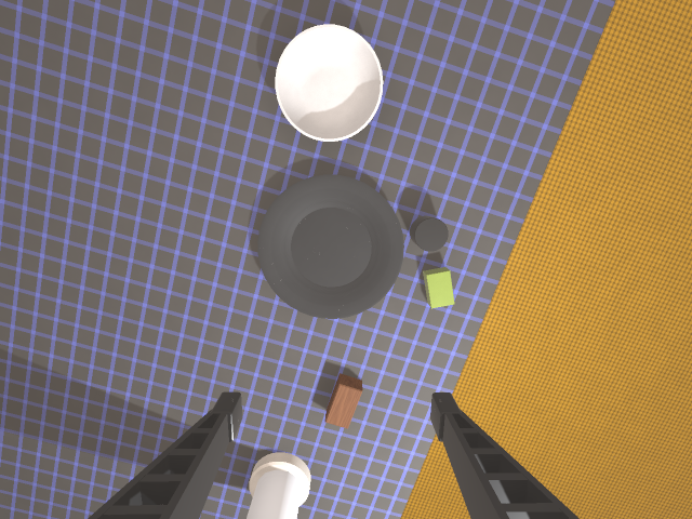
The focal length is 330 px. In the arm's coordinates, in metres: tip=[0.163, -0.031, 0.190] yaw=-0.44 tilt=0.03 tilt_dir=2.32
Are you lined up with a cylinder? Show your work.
Cylinder: pixel (428, 233)
Where the gripper would land: (344, 268)
Offset right in the picture ≈ 0.101 m
Offset up in the picture ≈ 0.051 m
Picture right, in the arm's axes = (cos(yaw), sin(yaw)) = (cos(-0.44), sin(-0.44)) = (0.905, -0.426)
Picture up, in the arm's axes = (-sin(yaw), cos(yaw)) = (0.426, 0.905)
Move = offset right × picture right + offset up × picture up = 0.101 × (0.905, -0.426) + 0.051 × (0.426, 0.905) = (0.113, 0.003) m
Target = tip + move = (0.163, -0.031) + (0.113, 0.003) = (0.276, -0.028) m
Length of the move = √(0.113² + 0.003²) = 0.113 m
Lined up (within 0.02 m)? 0.113 ≥ 0.02, so no
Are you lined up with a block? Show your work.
Block: pixel (438, 287)
Where the gripper would land: (344, 268)
Offset right in the picture ≈ 0.121 m
Offset up in the picture ≈ -0.019 m
Picture right, in the arm's axes = (cos(yaw), sin(yaw)) = (cos(-0.44), sin(-0.44)) = (0.905, -0.426)
Picture up, in the arm's axes = (-sin(yaw), cos(yaw)) = (0.426, 0.905)
Move = offset right × picture right + offset up × picture up = 0.121 × (0.905, -0.426) + (-0.019) × (0.426, 0.905) = (0.101, -0.069) m
Target = tip + move = (0.163, -0.031) + (0.101, -0.069) = (0.264, -0.100) m
Length of the move = √(0.101² + (-0.069)²) = 0.122 m
Lined up (within 0.02 m)? 0.122 ≥ 0.02, so no
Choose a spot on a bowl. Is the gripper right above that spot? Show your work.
Bowl: pixel (329, 82)
Where the gripper would land: (344, 268)
Offset right in the picture ≈ -0.020 m
Offset up in the picture ≈ 0.223 m
Picture right, in the arm's axes = (cos(yaw), sin(yaw)) = (cos(-0.44), sin(-0.44)) = (0.905, -0.426)
Picture up, in the arm's axes = (-sin(yaw), cos(yaw)) = (0.426, 0.905)
Move = offset right × picture right + offset up × picture up = -0.020 × (0.905, -0.426) + 0.223 × (0.426, 0.905) = (0.077, 0.210) m
Target = tip + move = (0.163, -0.031) + (0.077, 0.210) = (0.240, 0.179) m
Length of the move = √(0.077² + 0.210²) = 0.224 m
Lined up (within 0.02 m)? 0.224 ≥ 0.02, so no
